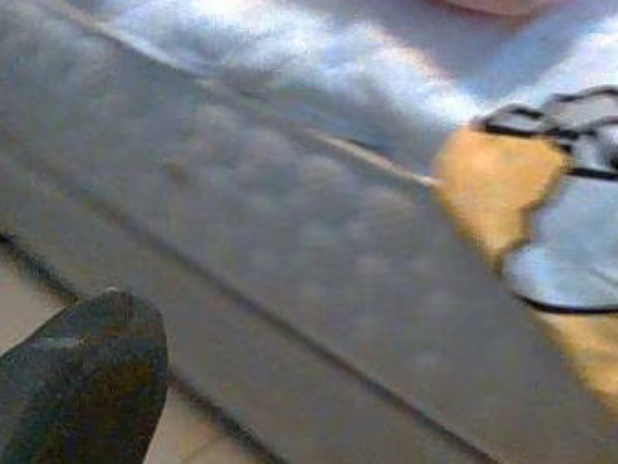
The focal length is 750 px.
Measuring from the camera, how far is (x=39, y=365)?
2.96 inches

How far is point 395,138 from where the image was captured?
50.5 cm

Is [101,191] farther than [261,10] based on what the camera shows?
Yes

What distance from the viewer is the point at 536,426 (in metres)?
0.474

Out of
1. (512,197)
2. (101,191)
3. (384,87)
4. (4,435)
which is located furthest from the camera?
(101,191)

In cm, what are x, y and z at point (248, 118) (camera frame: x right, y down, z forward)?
(-4.9, -9.2, 61.2)

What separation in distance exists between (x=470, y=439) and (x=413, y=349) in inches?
3.01

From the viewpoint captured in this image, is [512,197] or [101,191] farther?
[101,191]

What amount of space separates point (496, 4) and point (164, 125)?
354 mm

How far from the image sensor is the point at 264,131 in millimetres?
601

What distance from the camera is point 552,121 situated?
41.9 centimetres

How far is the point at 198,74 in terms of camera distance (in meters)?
0.641

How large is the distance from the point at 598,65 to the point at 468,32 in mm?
108

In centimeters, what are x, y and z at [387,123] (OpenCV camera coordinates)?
(5.4, -7.3, 50.9)

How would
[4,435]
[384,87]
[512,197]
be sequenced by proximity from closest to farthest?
1. [4,435]
2. [512,197]
3. [384,87]

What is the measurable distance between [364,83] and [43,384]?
0.472 metres

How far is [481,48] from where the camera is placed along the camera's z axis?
500 mm

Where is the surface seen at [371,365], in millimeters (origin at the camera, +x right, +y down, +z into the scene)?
(50, 108, 590)

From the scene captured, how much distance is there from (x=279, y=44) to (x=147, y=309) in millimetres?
503

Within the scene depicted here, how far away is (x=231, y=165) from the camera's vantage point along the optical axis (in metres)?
0.645

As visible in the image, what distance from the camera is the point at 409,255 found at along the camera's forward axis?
0.517m

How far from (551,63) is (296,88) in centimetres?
18.9

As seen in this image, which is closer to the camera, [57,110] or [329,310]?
[329,310]
